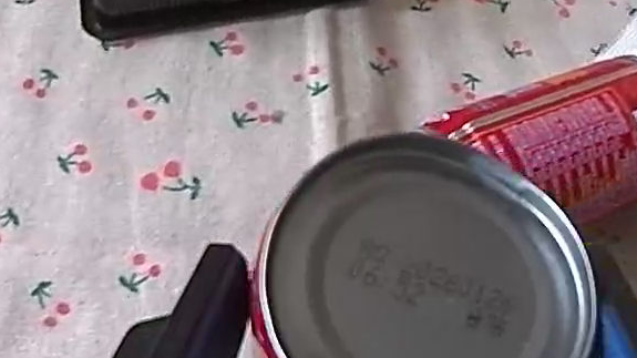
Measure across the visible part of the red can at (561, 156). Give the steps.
True span ≈ 4.5 cm
Endpoints: (536, 82), (583, 222)
Span in the image = √((583 - 536)² + (222 - 82)²) = 148 px
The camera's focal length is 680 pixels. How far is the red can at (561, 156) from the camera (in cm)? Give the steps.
Distance from the camera = focal length · true span / span in the image = 680 · 4.5 / 148 = 20.7 cm
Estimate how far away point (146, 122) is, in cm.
21.0
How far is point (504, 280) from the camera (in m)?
0.099
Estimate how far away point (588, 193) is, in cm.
19.1
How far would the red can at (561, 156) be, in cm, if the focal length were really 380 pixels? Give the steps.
Distance from the camera = focal length · true span / span in the image = 380 · 4.5 / 148 = 11.6 cm
